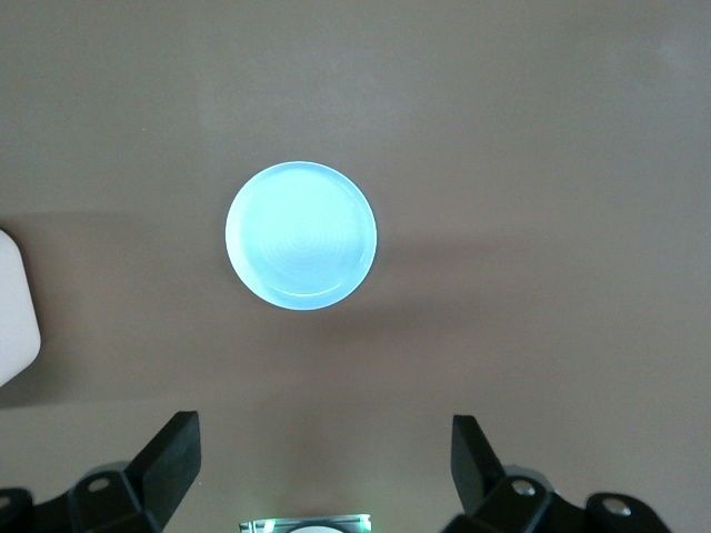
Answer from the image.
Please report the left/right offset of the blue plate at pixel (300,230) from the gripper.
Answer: 5.8 cm to the left.
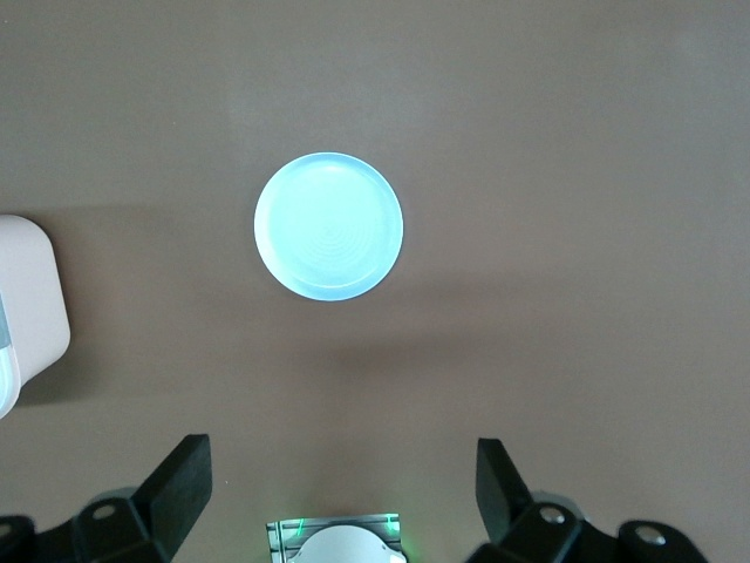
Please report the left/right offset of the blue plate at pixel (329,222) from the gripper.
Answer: 4.6 cm to the left.
